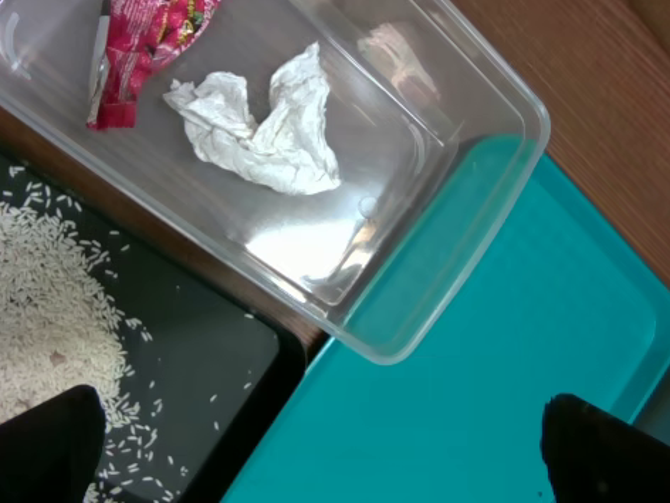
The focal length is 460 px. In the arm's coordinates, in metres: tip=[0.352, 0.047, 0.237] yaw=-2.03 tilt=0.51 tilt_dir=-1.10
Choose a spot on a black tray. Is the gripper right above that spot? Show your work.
Black tray: pixel (217, 348)
Spot straight below the gripper: (215, 276)
Gap right in the image ≈ 0.002 m
Gap up in the image ≈ -0.051 m
Image right, in the arm's axes = (cos(yaw), sin(yaw)) = (cos(-2.03), sin(-2.03)) = (-0.443, -0.896)
Image up, in the arm's axes = (-sin(yaw), cos(yaw)) = (0.896, -0.443)
Move = gap right * image right + gap up * image up = 0.002 * (-0.443, -0.896) + (-0.051) * (0.896, -0.443) = (-0.047, 0.021) m
Target = tip + move = (0.352, 0.047) + (-0.047, 0.021) = (0.305, 0.068) m
Length of the move = sqrt((-0.047)^2 + 0.021^2) = 0.051 m
Lined up (within 0.02 m)? 0.051 >= 0.02, so no
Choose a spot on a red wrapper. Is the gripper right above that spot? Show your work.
Red wrapper: pixel (158, 19)
Spot straight below the gripper: (215, 276)
Gap right in the image ≈ -0.036 m
Gap up in the image ≈ 0.161 m
Image right, in the arm's axes = (cos(yaw), sin(yaw)) = (cos(-2.03), sin(-2.03)) = (-0.443, -0.896)
Image up, in the arm's axes = (-sin(yaw), cos(yaw)) = (0.896, -0.443)
Move = gap right * image right + gap up * image up = -0.036 * (-0.443, -0.896) + 0.161 * (0.896, -0.443) = (0.160, -0.039) m
Target = tip + move = (0.352, 0.047) + (0.160, -0.039) = (0.512, 0.008) m
Length of the move = sqrt(0.160^2 + (-0.039)^2) = 0.165 m
Lined up (within 0.02 m)? 0.165 >= 0.02, so no
